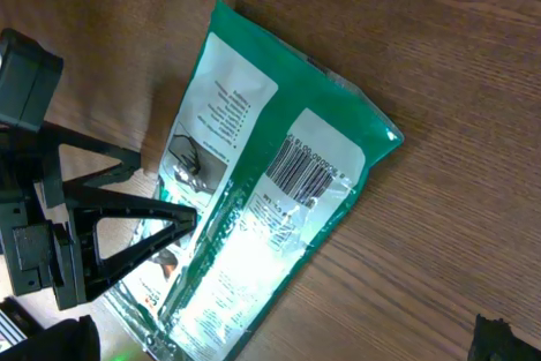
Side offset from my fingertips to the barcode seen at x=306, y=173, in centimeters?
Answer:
Looks like 1.8 cm right.
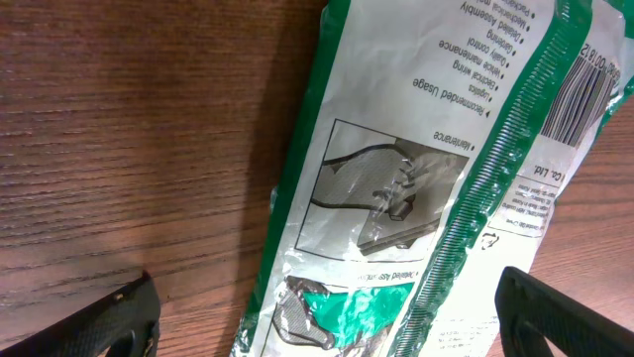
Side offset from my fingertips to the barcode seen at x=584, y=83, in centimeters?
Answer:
Looks like 9.4 cm right.
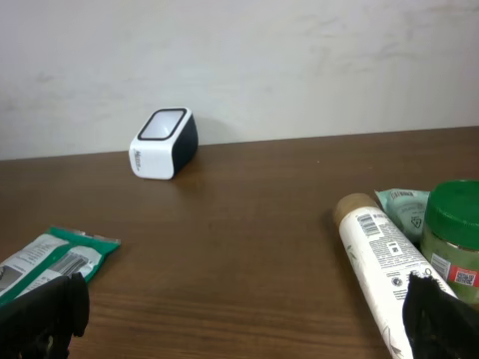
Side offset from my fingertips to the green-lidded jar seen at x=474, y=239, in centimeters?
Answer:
Looks like 17.2 cm right.
